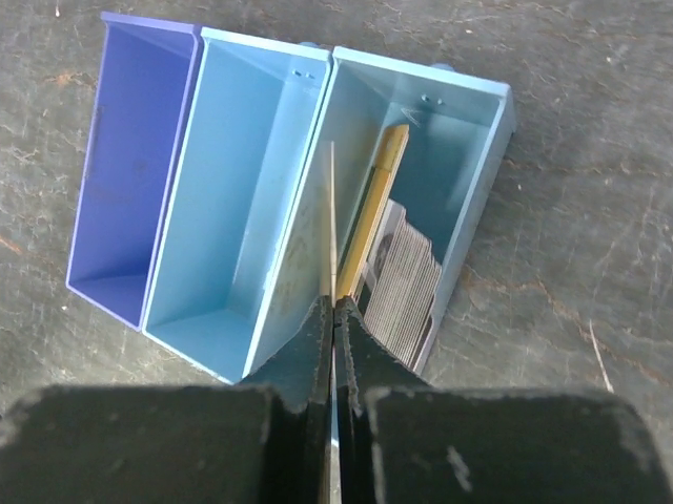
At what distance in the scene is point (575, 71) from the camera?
22.0 centimetres

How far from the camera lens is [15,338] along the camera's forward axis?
1.455 feet

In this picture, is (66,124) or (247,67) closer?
(247,67)

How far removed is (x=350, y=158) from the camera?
236 mm

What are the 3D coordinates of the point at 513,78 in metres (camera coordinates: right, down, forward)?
(0.091, -0.090, 0.233)

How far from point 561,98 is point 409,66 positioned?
94 millimetres

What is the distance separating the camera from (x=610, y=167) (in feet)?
0.708

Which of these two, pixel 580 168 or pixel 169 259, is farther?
pixel 169 259

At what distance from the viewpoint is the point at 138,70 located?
28.1 centimetres

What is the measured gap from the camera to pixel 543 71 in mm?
226

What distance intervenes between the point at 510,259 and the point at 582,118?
0.077m

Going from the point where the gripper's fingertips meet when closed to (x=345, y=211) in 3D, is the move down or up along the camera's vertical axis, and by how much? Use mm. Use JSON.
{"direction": "up", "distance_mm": 39}

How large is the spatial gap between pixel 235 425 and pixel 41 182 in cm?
46.7

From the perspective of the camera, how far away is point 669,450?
0.692ft

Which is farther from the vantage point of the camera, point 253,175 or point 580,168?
point 253,175

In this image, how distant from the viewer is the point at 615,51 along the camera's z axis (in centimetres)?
21.2

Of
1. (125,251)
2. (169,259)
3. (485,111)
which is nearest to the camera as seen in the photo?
(485,111)

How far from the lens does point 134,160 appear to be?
29.7cm

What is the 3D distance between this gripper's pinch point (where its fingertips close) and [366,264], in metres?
0.069

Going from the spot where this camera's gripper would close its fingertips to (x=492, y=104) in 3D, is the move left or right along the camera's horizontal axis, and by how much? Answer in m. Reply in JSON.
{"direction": "right", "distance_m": 0.063}

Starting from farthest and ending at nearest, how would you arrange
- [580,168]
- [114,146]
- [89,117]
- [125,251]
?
[89,117], [125,251], [114,146], [580,168]

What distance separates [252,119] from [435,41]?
0.114m

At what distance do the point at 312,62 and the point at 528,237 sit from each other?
0.138 metres

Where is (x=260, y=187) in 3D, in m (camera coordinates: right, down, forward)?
(-0.050, -0.042, 0.299)

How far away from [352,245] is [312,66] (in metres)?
0.091

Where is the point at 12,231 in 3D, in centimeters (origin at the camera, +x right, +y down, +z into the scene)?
(-31.3, -2.0, 43.7)

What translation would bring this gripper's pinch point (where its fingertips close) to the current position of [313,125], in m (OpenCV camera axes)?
(-0.009, -0.074, 0.053)
